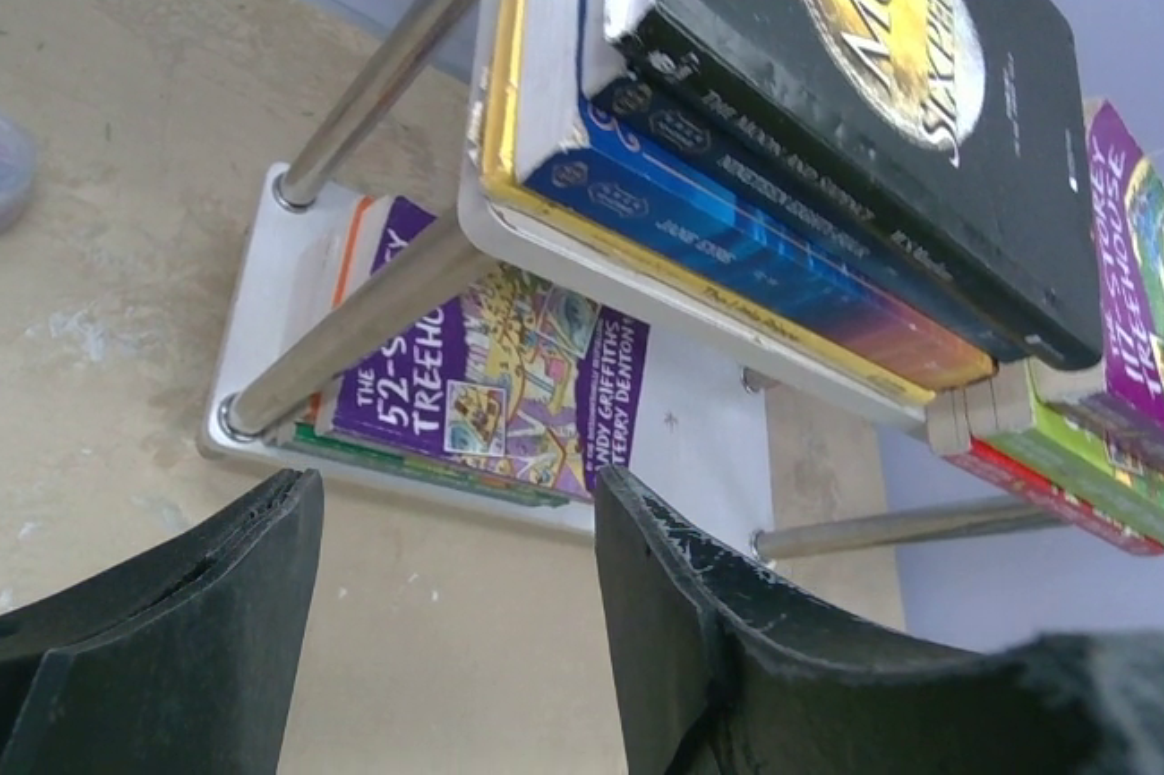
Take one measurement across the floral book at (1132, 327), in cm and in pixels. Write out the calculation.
Physical size ≈ 15.5 cm
Edge pixels: (1119, 117), (1141, 459)
Apparent size = √((1141 − 1119)² + (459 − 117)²) = 343 px
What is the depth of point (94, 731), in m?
0.063
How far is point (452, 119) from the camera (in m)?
0.709
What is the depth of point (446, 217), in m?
0.254
